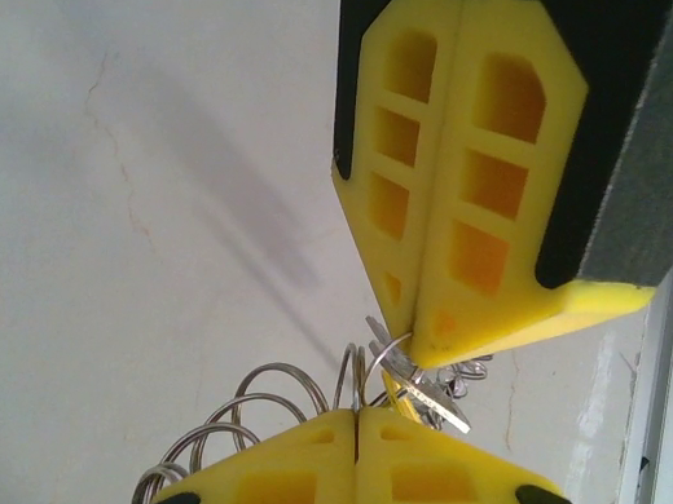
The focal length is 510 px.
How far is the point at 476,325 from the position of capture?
0.077 m

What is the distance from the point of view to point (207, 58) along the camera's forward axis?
456 mm

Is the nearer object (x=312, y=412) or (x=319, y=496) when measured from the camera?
(x=319, y=496)

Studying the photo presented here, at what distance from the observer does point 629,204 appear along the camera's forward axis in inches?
2.42

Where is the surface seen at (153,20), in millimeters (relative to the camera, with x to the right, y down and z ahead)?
(-174, -221, 482)

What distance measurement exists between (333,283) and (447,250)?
0.277 meters

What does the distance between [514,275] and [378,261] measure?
0.094 feet

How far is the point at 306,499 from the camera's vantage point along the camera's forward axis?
7.0cm

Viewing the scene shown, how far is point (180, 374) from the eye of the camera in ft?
1.082

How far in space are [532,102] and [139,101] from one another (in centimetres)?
43.2

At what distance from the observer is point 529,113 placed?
68mm

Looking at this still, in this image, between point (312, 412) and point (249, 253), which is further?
point (249, 253)

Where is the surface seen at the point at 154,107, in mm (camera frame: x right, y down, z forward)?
(-154, -122, 432)

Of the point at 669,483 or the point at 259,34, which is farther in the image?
the point at 259,34

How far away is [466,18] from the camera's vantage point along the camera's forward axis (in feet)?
0.214

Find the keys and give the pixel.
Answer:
(434, 396)

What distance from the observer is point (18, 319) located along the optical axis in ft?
1.153

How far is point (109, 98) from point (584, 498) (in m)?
0.460
